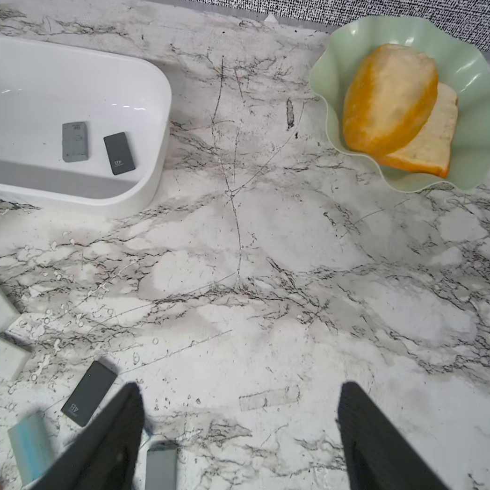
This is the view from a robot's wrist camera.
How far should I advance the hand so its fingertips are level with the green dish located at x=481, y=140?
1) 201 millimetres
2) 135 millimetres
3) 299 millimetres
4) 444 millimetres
3
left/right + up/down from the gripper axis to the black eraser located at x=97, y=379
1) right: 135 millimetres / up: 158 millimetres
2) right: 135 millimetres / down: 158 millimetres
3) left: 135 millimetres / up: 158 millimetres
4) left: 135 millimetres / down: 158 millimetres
4
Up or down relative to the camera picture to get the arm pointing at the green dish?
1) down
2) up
2
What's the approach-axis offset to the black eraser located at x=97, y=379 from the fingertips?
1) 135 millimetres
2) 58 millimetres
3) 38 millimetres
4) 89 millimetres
1
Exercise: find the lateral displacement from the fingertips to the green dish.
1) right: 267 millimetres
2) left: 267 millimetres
1
